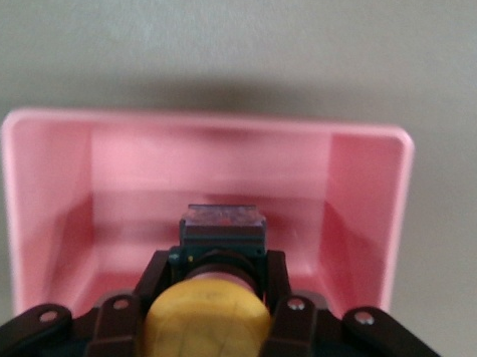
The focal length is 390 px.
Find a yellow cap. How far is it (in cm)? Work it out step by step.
Position in the image: (207, 325)
Edges: (145, 325), (269, 325)
Apparent size = 269 - 145 = 124 px
Actual size ≈ 3.6 cm
Depth = focal length * actual size / apparent size = 390 * 3.6 / 124 = 11.3 cm
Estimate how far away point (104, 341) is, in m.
0.096
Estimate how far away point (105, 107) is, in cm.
19.8
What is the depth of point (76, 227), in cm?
18.6
